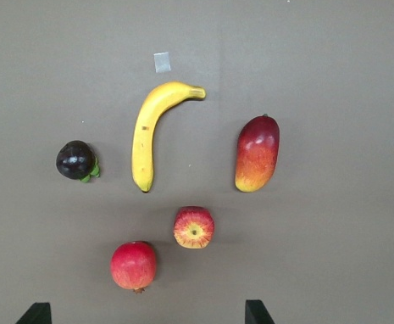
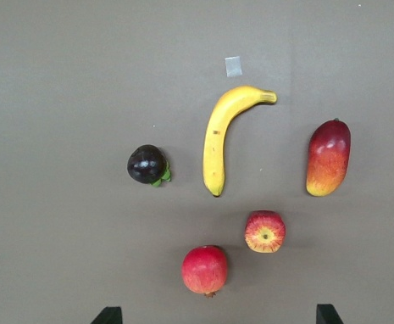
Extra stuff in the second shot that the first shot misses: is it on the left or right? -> left
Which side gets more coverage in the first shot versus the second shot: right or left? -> right
